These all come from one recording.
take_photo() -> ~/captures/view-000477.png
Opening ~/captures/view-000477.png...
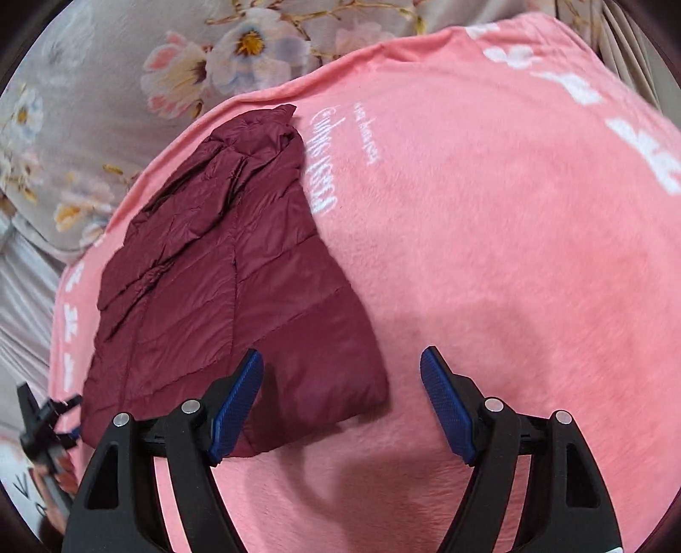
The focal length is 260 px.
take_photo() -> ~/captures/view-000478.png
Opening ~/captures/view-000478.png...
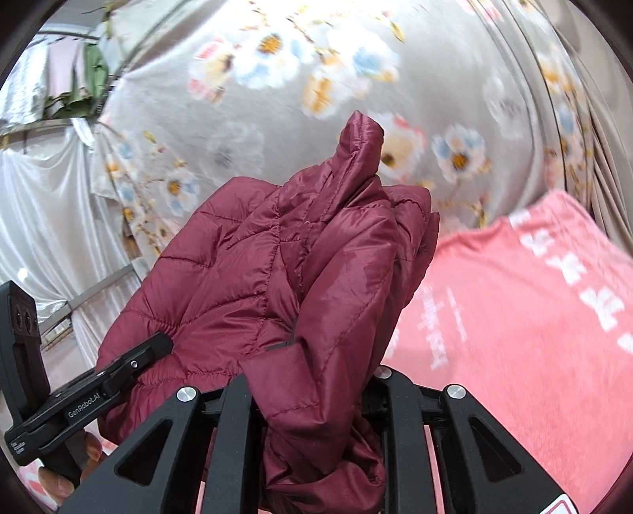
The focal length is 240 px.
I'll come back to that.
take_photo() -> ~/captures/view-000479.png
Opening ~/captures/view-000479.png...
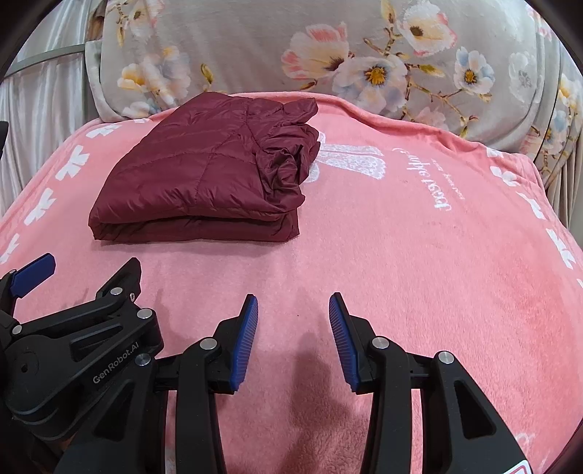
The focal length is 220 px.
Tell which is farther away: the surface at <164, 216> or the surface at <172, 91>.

the surface at <172, 91>

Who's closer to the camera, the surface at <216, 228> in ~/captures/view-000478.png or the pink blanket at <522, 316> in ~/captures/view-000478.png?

the surface at <216, 228> in ~/captures/view-000478.png

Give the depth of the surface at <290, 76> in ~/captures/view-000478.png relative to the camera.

48.0 cm

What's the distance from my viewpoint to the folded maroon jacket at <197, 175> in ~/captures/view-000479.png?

17.7 cm

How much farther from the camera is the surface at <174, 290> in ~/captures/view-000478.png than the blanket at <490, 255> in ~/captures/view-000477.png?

4.1 cm

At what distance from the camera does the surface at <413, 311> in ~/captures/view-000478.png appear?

53.4 cm

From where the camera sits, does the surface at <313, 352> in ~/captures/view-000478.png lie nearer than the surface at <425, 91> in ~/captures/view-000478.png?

yes

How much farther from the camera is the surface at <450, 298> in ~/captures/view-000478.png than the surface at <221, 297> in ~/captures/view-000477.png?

32.3 cm

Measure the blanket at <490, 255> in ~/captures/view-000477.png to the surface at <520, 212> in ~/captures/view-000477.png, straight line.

4.2 cm

